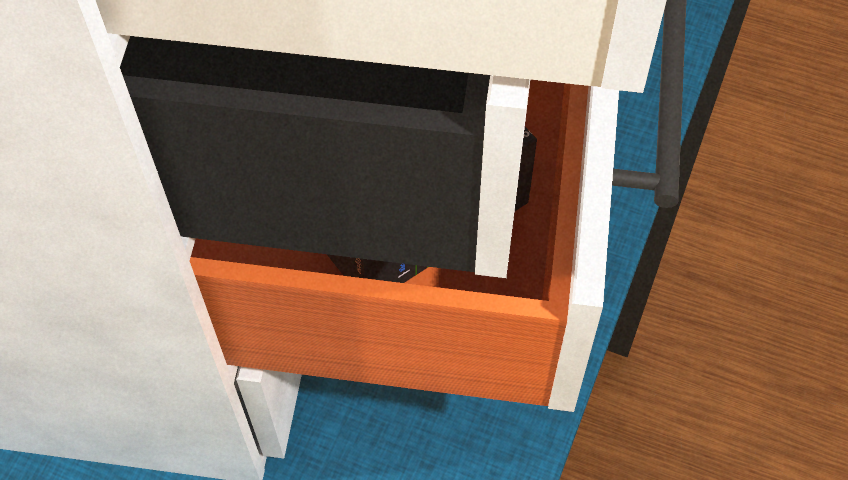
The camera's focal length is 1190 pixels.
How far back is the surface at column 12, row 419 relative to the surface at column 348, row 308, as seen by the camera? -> about 0.139 m
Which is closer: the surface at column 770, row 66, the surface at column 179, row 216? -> the surface at column 179, row 216
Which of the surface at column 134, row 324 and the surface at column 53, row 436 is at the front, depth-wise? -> the surface at column 134, row 324
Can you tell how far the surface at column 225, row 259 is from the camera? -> about 0.594 m
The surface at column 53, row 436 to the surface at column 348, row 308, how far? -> about 0.243 m
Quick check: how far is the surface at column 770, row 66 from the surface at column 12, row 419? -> about 1.532 m
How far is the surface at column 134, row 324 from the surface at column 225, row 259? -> about 0.096 m
